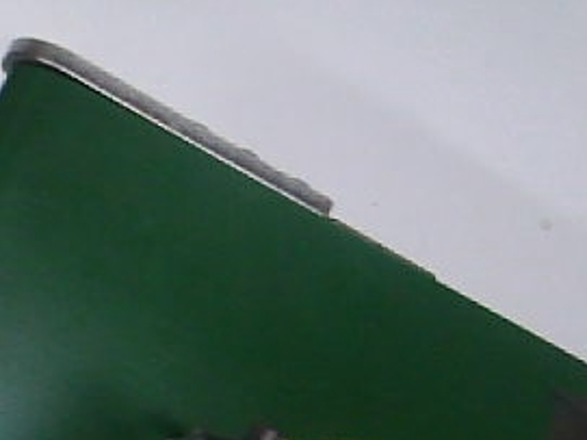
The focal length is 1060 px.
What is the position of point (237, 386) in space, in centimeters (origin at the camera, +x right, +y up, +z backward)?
(-1.2, -3.7, -23.3)

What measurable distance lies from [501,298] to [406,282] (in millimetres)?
102

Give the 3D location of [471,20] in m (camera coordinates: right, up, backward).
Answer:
(0.060, 0.068, -0.367)

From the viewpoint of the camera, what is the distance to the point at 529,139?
366 millimetres

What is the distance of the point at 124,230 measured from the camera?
0.23 meters

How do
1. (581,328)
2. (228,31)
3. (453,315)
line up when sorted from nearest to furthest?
1. (453,315)
2. (228,31)
3. (581,328)

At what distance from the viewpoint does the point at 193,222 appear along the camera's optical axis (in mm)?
236

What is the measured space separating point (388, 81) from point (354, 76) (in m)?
0.01

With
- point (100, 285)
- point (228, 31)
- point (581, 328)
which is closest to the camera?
point (100, 285)

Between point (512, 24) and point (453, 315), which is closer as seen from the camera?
point (453, 315)

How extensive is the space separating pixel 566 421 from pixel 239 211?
0.446ft

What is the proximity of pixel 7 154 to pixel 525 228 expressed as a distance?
194mm

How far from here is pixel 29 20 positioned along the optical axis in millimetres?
301

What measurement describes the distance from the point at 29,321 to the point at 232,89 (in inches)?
5.02

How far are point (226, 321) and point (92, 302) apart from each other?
0.03m

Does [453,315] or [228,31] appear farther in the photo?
[228,31]

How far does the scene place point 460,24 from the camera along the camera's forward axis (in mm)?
364

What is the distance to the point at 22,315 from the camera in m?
0.22

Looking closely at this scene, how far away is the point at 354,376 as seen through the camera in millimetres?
245

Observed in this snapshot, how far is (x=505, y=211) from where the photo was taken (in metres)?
0.36

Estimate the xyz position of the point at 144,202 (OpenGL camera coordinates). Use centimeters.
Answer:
(-3.3, 0.4, -23.2)

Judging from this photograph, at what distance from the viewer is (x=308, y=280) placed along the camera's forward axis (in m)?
0.24
